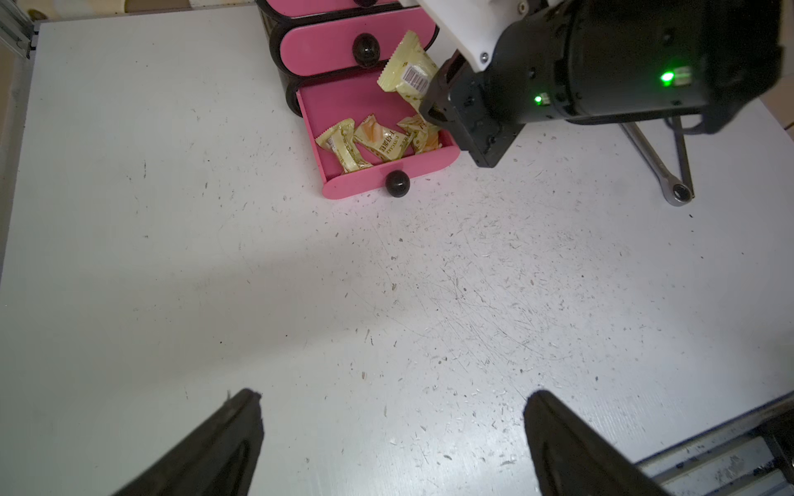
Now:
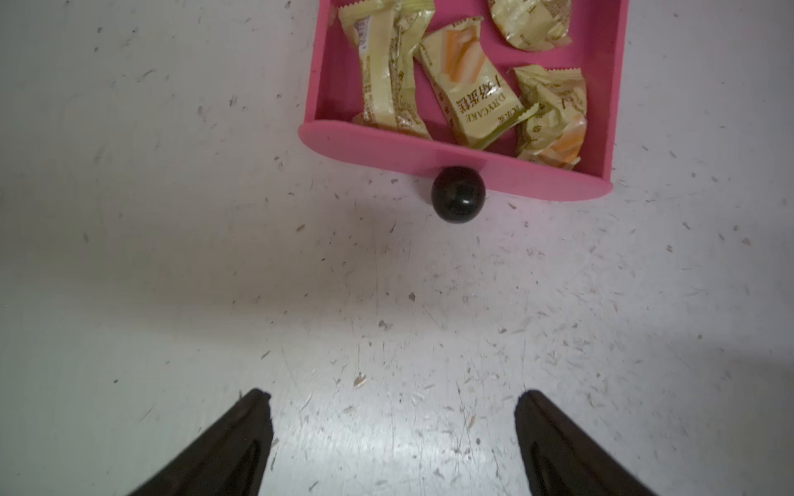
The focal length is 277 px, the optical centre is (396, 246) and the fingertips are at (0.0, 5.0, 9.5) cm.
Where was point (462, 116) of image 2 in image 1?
[384, 153]
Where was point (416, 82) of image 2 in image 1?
[359, 150]
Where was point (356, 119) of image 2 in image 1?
[343, 173]
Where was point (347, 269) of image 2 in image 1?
[365, 242]
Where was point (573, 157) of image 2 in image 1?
[437, 144]
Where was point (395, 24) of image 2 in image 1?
[342, 133]
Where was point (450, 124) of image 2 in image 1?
[381, 159]
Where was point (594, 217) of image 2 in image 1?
[469, 165]
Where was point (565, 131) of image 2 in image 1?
[428, 136]
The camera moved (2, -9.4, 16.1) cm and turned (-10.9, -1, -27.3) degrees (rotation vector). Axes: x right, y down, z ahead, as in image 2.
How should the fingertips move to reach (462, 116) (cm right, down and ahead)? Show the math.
Match in image 1: (384, 153)
Lens distortion: small, but non-square pixels can throw off triangulation
Depth by eye ≈ 16.1 cm
Right of the camera ≈ 3.8 cm
Down from the camera ≈ -7.1 cm
From the fingertips = (right, down, depth) − fingertips = (3.8, -7.1, 16.1) − (0.0, 5.0, 9.5) = (3.8, -12.1, 6.6) cm
Between the fingers? no
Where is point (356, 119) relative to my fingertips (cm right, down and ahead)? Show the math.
Match in image 1: (343, 173)
Lens distortion: small, but non-square pixels can throw off triangulation
Depth by eye ≈ 15.3 cm
Right of the camera ≈ -2.2 cm
Down from the camera ≈ -6.6 cm
From the fingertips = (right, down, depth) − fingertips = (-2.2, -6.6, 15.3) − (0.0, 5.0, 9.5) = (-2.2, -11.6, 5.8) cm
Between the fingers? no
